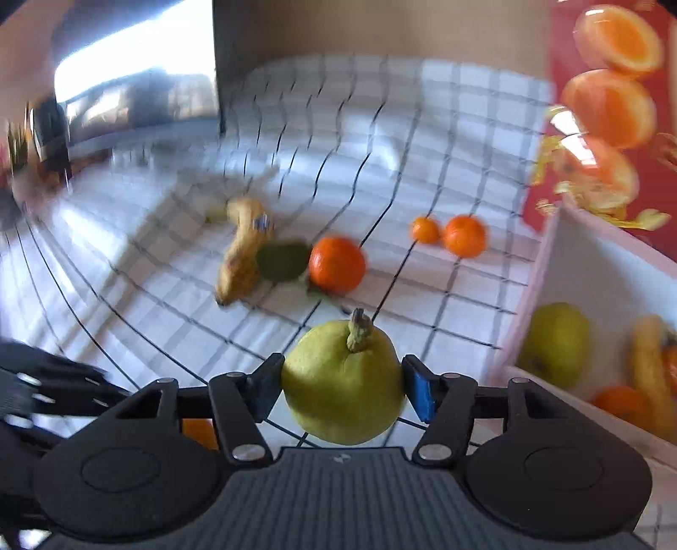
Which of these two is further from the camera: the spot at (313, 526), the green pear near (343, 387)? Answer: The green pear near (343, 387).
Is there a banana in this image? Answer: Yes.
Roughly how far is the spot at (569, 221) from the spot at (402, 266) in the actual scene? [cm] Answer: ~16.9 centimeters.
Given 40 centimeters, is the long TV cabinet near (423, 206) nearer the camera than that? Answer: No long TV cabinet visible.
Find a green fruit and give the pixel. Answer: (557, 343)
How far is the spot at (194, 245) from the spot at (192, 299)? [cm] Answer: ~9.4 centimeters.
